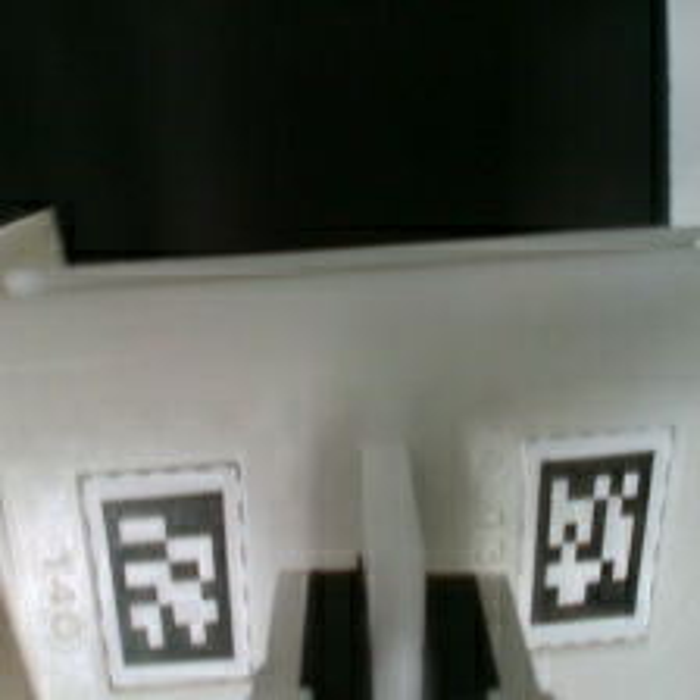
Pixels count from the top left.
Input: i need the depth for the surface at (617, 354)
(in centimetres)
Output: About 8.0 cm.
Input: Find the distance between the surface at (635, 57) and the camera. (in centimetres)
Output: About 13.5 cm from the camera.
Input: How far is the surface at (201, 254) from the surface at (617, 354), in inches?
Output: Around 4.1 in.
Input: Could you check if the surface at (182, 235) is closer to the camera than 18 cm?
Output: yep
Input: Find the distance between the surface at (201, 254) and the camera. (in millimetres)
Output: 139 mm, roughly.
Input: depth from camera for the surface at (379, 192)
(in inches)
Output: About 5.4 in.
